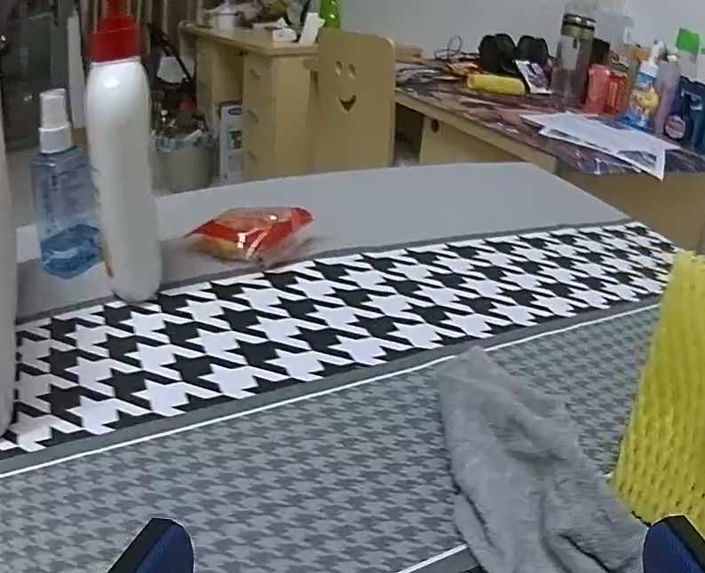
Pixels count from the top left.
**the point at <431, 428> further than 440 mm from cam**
no

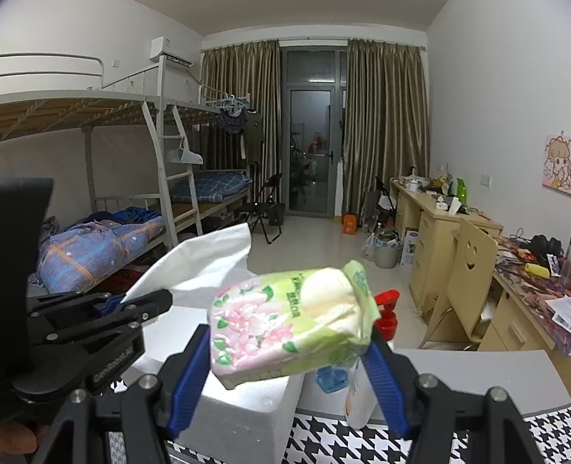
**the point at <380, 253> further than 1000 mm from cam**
yes

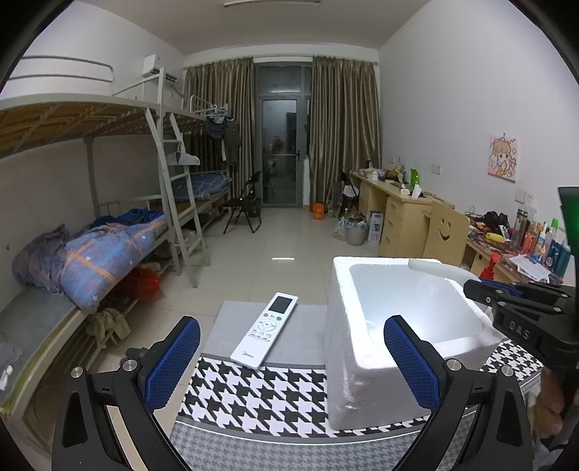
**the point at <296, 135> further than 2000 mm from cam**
yes

